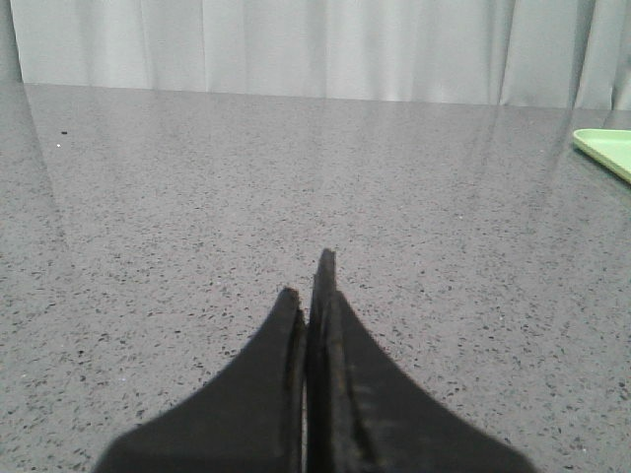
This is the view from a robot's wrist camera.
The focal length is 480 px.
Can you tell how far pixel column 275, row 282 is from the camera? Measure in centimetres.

About 27.6 centimetres.

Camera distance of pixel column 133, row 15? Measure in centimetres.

Approximately 69.9 centimetres.

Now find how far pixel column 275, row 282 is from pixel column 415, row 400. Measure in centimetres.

That's roughly 20.7 centimetres.

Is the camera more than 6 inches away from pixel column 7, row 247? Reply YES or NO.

YES

